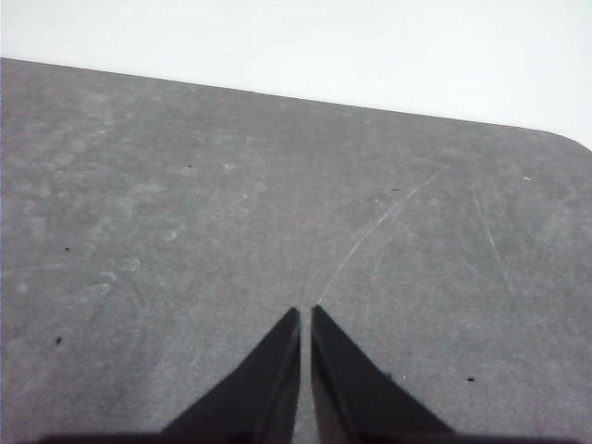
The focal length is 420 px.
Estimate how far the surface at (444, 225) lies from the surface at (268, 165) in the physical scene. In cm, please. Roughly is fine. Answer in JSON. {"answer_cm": 19}
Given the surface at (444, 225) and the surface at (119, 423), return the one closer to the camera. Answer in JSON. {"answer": "surface at (119, 423)"}
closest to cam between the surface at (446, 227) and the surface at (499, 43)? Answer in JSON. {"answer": "surface at (446, 227)"}
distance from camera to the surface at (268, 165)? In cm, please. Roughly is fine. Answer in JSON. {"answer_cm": 46}
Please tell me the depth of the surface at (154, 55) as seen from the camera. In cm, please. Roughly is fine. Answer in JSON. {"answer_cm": 62}
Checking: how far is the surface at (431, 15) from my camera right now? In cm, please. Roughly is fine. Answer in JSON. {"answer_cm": 58}
